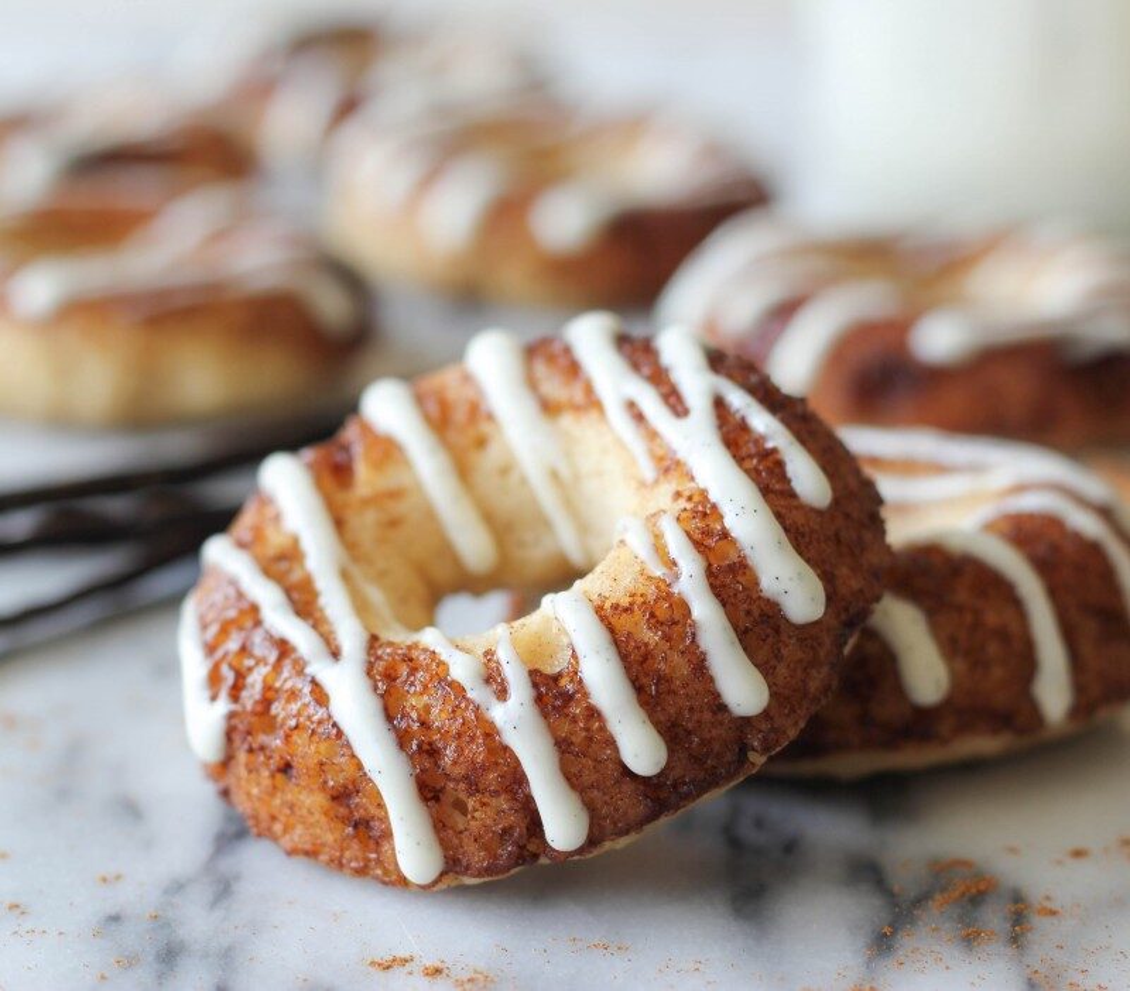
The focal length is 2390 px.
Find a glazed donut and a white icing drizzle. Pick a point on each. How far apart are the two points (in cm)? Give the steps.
Glazed donut: at (565, 669), depth ~ 25.5 cm
White icing drizzle: at (351, 667), depth ~ 26.0 cm
Difference in the image plane ~ 2.3 cm
Depth difference = 26.0 - 25.5 = 0.5 cm
Straight-line distance = sqrt(difference in the image plane**2 + depth difference**2) = sqrt(2.3**2 + 0.5**2) = 2.4 cm
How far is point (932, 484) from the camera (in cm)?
31.1
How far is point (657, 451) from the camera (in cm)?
27.2
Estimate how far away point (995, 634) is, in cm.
28.4
